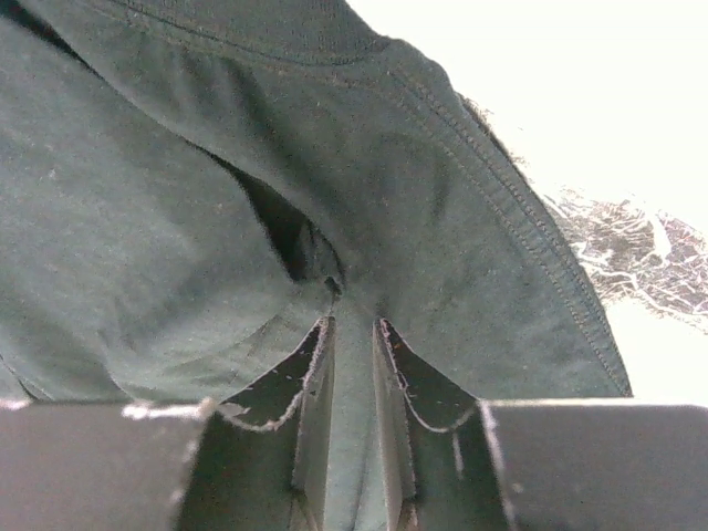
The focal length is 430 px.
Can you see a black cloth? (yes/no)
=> yes
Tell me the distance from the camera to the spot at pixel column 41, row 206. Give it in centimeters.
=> 18.2 cm
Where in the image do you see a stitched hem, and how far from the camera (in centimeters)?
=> column 532, row 221, 15.4 cm
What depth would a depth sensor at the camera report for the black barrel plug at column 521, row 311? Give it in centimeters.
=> can't see any black barrel plug
